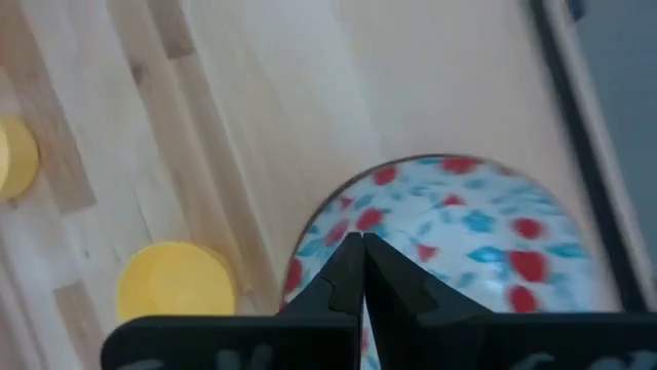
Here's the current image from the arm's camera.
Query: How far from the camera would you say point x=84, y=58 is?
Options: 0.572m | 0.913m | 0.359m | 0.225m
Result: 0.359m
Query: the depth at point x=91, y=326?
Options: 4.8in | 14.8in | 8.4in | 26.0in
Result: 14.8in
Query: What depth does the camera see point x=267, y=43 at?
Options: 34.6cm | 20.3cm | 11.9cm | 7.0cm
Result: 20.3cm
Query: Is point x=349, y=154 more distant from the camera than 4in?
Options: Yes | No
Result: Yes
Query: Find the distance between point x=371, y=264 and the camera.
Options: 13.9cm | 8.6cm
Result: 8.6cm
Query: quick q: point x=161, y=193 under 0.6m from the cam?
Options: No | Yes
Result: Yes
